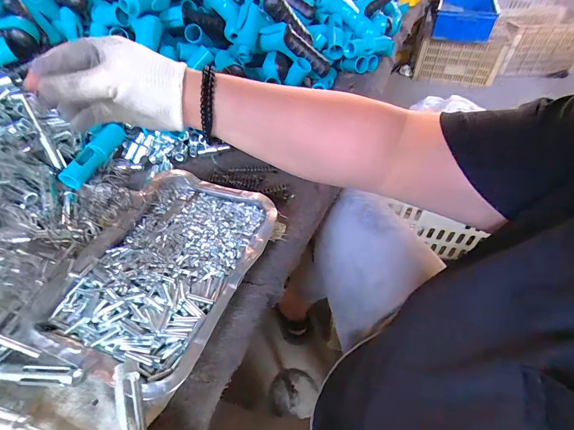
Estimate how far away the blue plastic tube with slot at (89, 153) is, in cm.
47.9
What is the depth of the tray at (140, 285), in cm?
35.8
